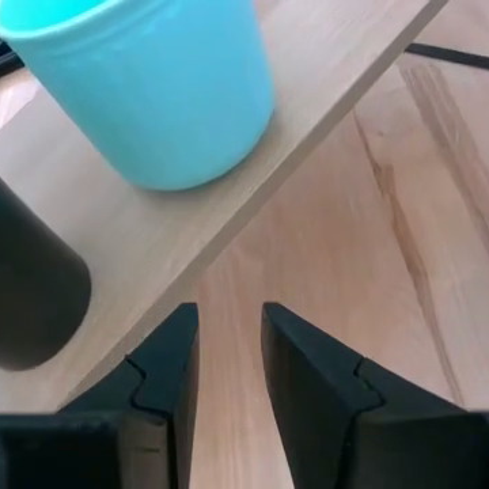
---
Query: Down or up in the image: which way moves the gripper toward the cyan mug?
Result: Up
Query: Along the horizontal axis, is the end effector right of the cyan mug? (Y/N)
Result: Y
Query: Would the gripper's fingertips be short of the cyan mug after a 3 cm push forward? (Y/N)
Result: Y
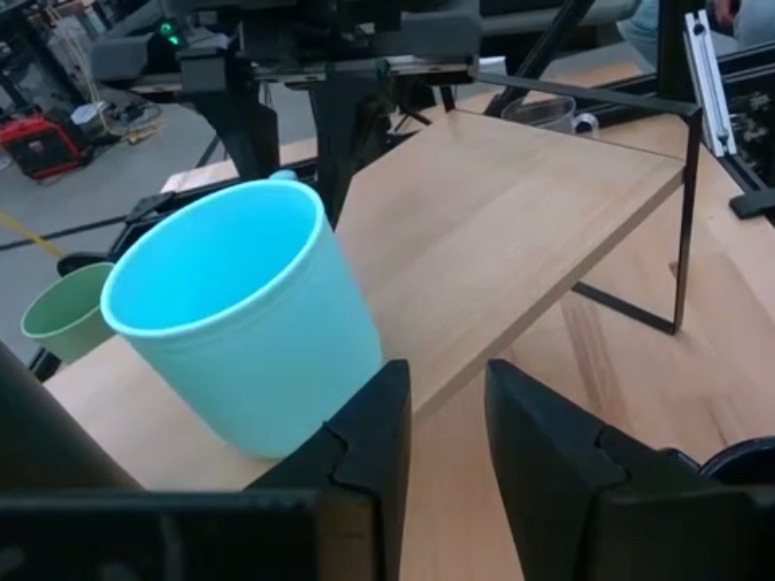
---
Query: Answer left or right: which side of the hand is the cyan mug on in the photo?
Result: Left
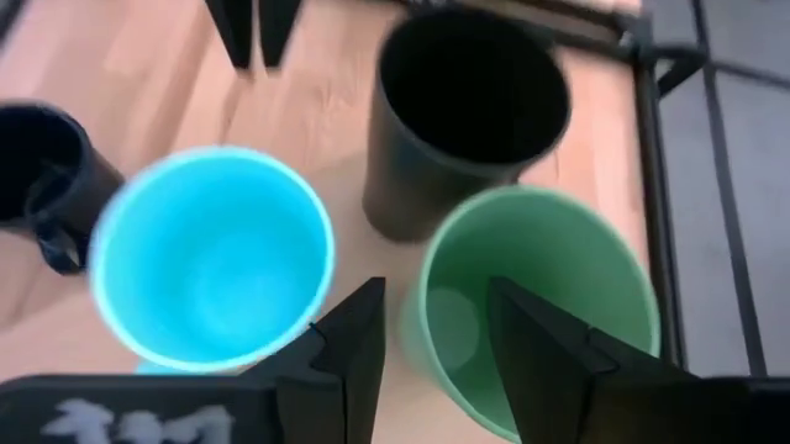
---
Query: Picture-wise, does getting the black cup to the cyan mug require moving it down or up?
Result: Down
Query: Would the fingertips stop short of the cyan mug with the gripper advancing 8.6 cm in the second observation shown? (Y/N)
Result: Y
